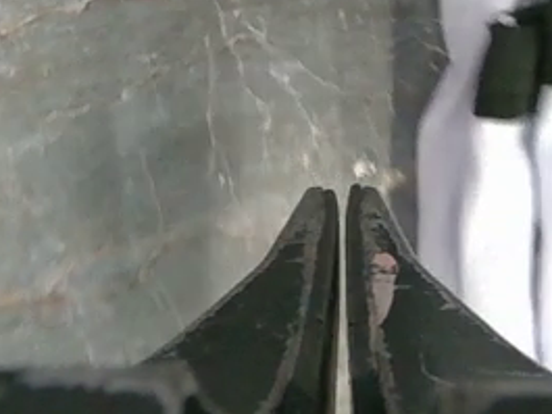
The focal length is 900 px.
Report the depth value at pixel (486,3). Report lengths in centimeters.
18.4
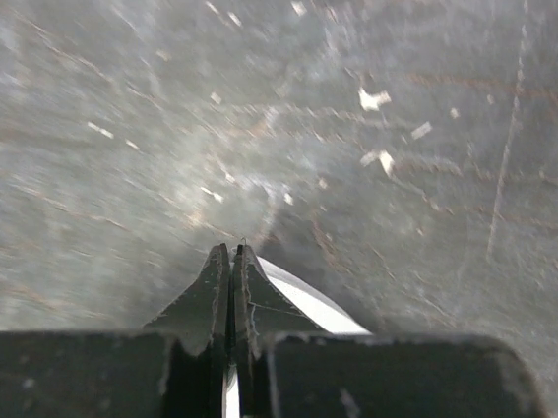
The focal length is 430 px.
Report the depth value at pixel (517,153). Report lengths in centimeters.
16.7
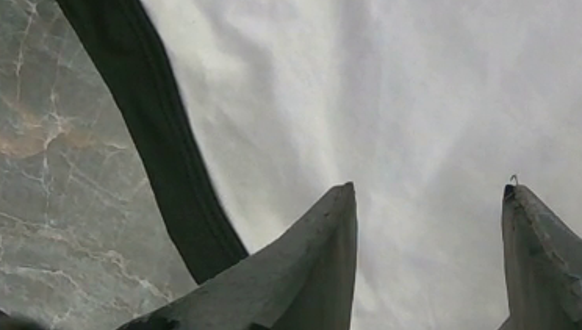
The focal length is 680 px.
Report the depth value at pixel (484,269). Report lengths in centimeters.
19.7
